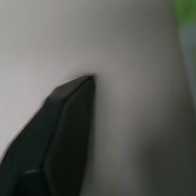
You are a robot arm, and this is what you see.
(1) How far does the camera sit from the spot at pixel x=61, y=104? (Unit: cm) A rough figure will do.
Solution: Approximately 10cm.
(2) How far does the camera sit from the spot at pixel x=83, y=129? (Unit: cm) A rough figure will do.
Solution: Approximately 11cm.
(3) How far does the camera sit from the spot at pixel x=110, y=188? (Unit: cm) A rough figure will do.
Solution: Approximately 12cm.
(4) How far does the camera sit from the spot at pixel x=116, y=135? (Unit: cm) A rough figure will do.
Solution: Approximately 12cm.
